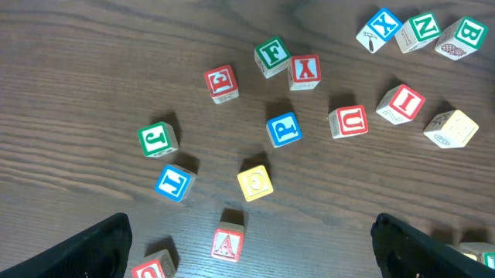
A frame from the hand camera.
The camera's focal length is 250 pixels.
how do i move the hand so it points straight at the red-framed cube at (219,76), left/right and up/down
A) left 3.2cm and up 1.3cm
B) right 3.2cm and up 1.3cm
A)

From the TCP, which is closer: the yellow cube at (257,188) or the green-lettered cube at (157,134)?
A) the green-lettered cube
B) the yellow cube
B)

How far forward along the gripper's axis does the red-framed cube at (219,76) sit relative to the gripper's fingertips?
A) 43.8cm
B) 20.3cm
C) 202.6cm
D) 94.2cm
B)

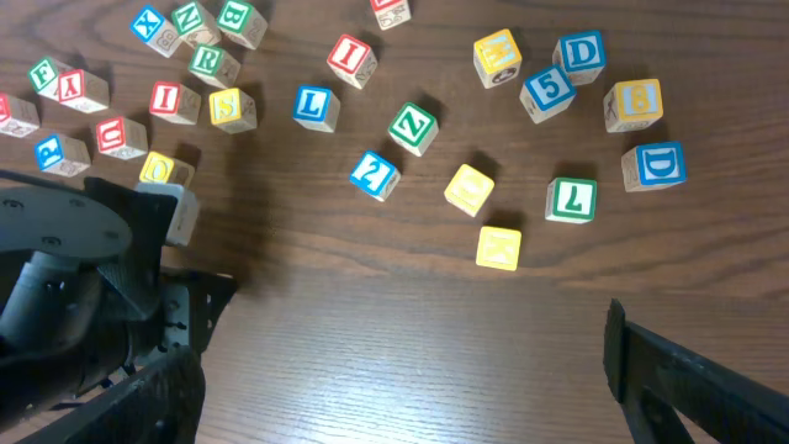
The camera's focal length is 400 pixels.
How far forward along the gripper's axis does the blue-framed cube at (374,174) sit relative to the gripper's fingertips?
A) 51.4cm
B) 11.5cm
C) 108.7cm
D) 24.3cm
D)

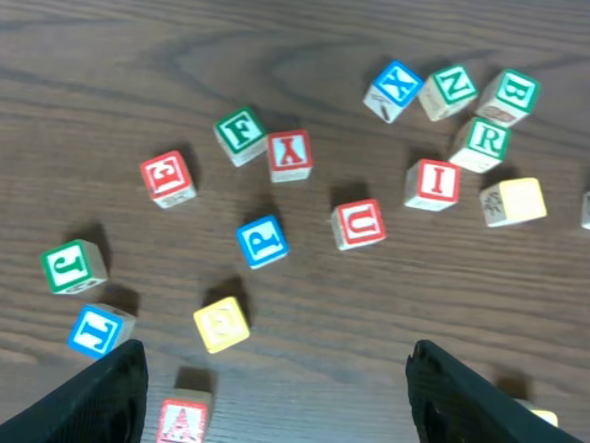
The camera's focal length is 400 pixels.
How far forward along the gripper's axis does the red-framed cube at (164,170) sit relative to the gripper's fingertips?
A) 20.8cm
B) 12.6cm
A)

